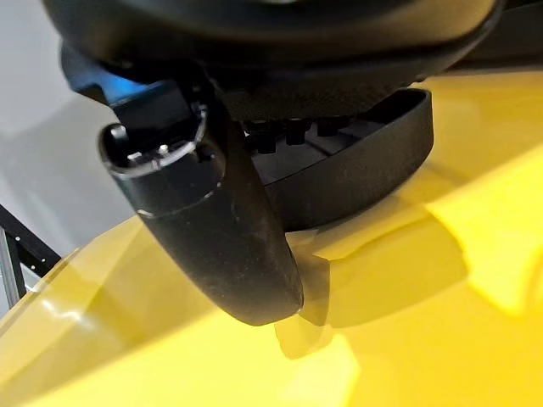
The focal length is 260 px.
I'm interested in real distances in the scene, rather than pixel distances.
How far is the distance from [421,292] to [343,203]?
0.046 m

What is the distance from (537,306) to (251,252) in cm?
9.1

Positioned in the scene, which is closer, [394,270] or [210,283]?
[210,283]

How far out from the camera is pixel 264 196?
67 mm

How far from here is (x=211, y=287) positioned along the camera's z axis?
0.067 meters

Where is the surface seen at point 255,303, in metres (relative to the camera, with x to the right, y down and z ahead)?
(-0.004, 0.026, 0.073)

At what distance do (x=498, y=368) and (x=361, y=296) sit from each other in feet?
0.144

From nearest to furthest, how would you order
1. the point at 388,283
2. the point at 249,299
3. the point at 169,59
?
the point at 169,59 → the point at 249,299 → the point at 388,283

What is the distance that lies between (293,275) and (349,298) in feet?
0.126

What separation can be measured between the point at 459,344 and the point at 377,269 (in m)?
0.037

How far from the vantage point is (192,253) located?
0.200 ft

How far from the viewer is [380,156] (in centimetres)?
11.4

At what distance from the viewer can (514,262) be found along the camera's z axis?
0.090m

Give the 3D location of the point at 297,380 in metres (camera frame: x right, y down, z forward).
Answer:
(0.010, 0.061, 0.092)

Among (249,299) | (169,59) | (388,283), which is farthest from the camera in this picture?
(388,283)

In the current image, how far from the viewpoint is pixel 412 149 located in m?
0.119

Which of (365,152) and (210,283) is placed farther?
(365,152)

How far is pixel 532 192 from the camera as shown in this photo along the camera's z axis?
10.7 cm

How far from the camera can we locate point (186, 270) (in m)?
0.066

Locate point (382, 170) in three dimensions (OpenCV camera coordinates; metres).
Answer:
(0.051, -0.019, 0.116)

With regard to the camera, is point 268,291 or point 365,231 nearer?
point 268,291

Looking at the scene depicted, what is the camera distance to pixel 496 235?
10.0cm

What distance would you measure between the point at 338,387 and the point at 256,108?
92 mm
